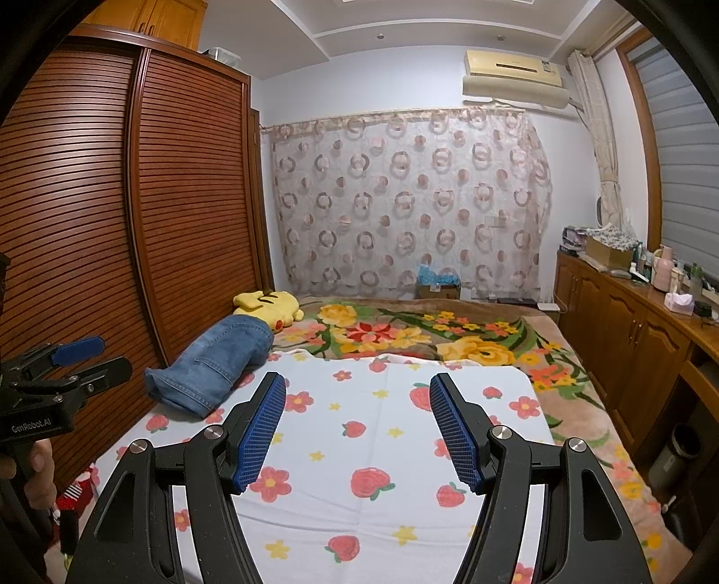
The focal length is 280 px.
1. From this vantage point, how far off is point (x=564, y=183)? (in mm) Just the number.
1571
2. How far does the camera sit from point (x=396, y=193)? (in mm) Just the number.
1984
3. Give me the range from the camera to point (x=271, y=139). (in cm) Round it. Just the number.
204
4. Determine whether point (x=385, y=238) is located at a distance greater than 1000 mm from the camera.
Yes.
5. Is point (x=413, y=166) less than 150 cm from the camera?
No.
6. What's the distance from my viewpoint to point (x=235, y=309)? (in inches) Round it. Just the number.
46
